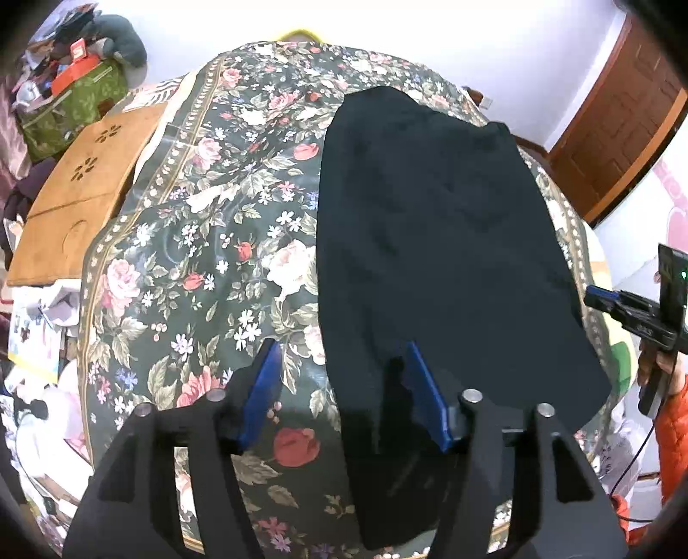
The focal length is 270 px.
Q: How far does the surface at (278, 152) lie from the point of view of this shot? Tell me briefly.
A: 12.0 inches, roughly.
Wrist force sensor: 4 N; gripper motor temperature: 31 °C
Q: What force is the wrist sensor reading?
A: 4 N
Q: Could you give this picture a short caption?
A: Black cloth laid over a floral cover
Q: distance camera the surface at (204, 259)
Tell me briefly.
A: It's 8.8 inches away.
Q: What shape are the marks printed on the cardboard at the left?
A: Paw prints
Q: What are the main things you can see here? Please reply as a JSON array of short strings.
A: ["floral patterned cover", "black cloth", "cardboard", "brown door", "white wall", "robot grippers", "person's hand and orange sleeve", "pile of clutter"]
